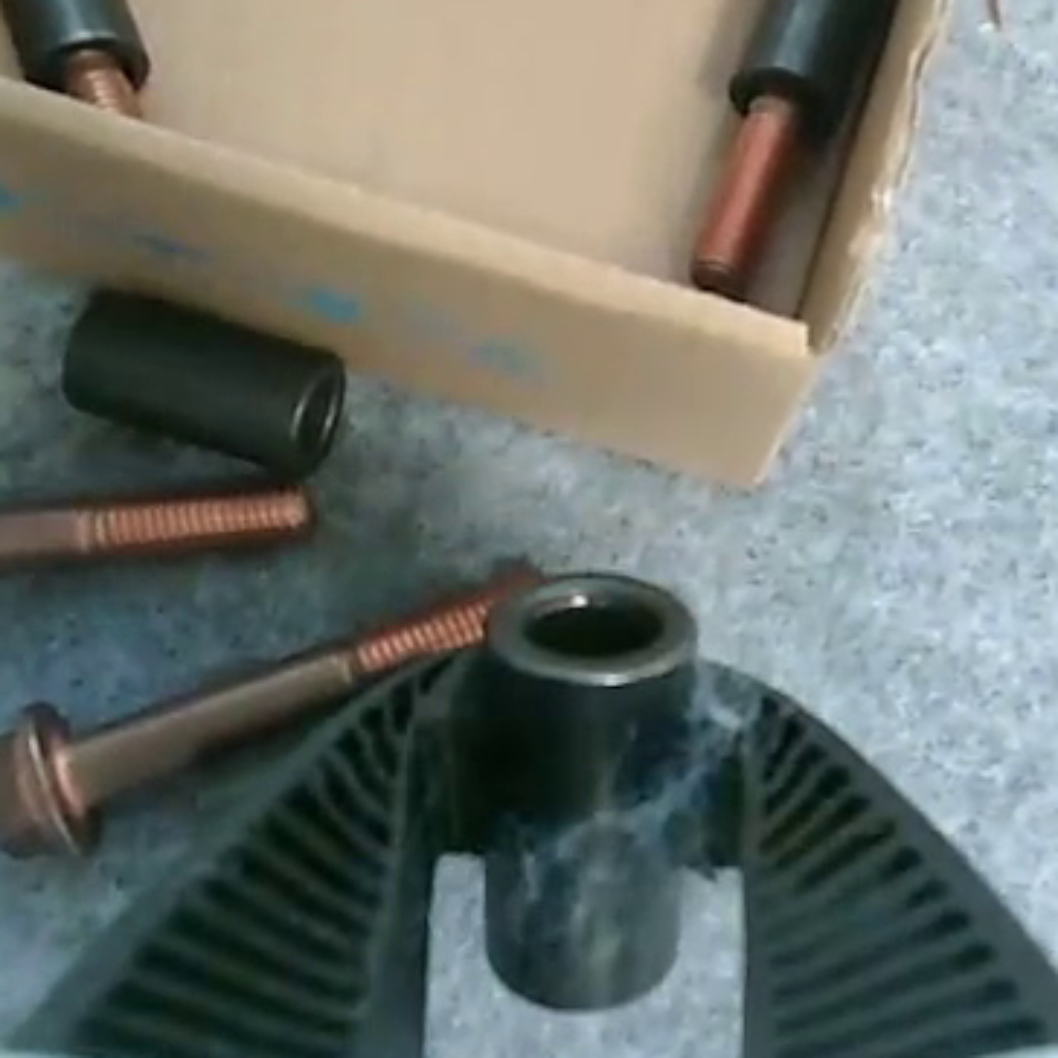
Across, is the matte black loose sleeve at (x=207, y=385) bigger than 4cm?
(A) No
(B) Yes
(A)
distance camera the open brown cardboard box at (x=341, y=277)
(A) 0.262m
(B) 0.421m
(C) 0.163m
(C)
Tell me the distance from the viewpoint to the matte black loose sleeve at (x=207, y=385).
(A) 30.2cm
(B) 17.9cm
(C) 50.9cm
(B)
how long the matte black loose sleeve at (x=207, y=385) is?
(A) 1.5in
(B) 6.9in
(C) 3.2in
(A)
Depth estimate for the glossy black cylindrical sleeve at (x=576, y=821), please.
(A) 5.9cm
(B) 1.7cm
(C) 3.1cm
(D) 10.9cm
(D)
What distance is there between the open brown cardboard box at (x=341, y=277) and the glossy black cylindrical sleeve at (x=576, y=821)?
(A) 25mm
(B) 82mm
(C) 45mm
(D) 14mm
(B)
